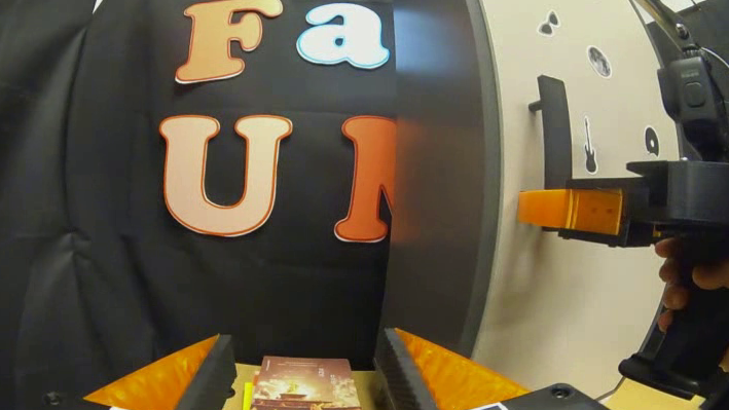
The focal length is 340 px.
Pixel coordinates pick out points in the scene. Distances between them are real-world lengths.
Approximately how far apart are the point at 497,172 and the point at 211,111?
0.64 metres

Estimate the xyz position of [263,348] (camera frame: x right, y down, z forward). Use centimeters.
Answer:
(-22.6, 40.0, 69.9)

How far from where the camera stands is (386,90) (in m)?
0.72

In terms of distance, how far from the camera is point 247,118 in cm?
66.9

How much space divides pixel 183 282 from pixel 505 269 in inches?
27.09

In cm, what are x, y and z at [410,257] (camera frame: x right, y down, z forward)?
(7.2, 9.0, 49.3)

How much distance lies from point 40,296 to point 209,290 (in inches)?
17.34

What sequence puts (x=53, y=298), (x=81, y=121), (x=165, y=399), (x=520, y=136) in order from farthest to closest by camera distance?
(x=81, y=121) > (x=53, y=298) > (x=520, y=136) > (x=165, y=399)

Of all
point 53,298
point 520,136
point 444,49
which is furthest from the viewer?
point 53,298

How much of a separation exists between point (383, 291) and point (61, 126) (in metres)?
0.93

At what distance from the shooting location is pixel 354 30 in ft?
2.33

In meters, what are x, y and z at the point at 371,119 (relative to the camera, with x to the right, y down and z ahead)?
(0.020, -0.208, 0.689)

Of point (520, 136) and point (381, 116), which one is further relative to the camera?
point (381, 116)

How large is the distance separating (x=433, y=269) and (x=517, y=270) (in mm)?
128

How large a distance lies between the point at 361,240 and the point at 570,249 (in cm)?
46.7

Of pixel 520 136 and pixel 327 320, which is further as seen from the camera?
pixel 327 320

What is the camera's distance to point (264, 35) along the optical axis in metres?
0.68

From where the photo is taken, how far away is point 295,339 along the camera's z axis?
705mm

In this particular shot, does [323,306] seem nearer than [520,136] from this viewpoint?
No

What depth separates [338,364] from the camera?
54.8 centimetres

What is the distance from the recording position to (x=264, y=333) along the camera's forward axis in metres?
0.70

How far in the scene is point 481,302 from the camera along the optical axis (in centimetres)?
28.0

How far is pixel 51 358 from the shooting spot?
0.43 metres
